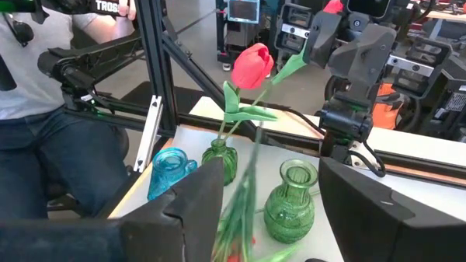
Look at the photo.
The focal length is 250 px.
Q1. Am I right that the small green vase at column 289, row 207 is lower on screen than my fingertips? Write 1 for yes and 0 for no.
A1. 1.

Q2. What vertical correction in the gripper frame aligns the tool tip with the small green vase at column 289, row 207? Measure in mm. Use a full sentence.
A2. The TCP, moving up or down in the gripper's frame to center on the small green vase at column 289, row 207, needs to go 173 mm down.

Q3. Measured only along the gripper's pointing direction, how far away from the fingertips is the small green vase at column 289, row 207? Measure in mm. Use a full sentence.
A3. The gripper's remaining advance to be level with the small green vase at column 289, row 207 is 185 mm.

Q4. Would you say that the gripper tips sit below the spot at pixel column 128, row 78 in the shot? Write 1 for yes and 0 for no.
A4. 1.

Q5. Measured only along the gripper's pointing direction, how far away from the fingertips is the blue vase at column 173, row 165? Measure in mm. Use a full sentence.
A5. The gripper's remaining advance to be level with the blue vase at column 173, row 165 is 201 mm.

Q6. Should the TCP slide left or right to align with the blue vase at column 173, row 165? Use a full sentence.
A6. To reach the blue vase at column 173, row 165, the hand has to go left.

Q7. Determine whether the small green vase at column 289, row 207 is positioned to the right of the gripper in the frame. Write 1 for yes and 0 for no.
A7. 1

